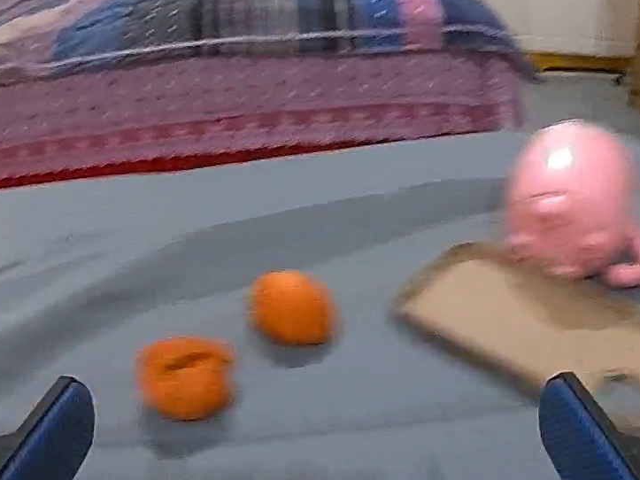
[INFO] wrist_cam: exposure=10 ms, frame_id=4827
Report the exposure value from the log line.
10 ms
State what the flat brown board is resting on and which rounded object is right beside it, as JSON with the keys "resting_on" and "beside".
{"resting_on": "grey cloth-like surface", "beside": "shiny pink object"}
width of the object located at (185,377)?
41 mm
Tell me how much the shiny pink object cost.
I can't tell its price from a photo.
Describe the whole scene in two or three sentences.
Two small orange, rounded objects sit on a grey cloth-like surface, with a flat brown board and a shiny pink object to their right. Behind them is what looks like a bed with a patterned cover in blue, pink and purple. The blue and black tips of a gripper show at the bottom corners.
